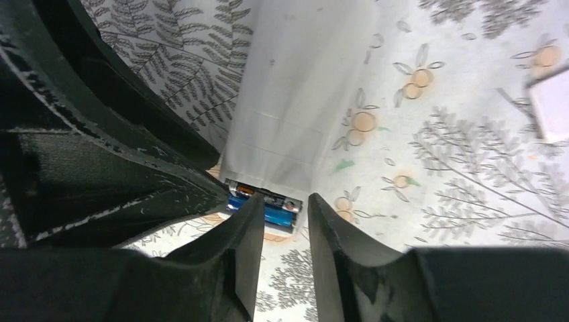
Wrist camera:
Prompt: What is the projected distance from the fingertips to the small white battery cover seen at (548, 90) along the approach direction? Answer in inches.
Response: Estimated 1.6in.

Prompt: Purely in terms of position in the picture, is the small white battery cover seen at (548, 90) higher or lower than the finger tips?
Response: In the picture, the small white battery cover seen at (548, 90) appears higher than the finger tips.

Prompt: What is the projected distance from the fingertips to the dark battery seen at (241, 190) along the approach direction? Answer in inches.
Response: Estimated 0.4in.

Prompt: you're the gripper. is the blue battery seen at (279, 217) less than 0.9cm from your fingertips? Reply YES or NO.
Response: NO

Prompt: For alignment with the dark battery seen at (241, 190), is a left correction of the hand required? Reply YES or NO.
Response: YES

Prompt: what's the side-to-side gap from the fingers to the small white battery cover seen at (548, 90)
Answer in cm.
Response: I'd say 13.4cm to the right.

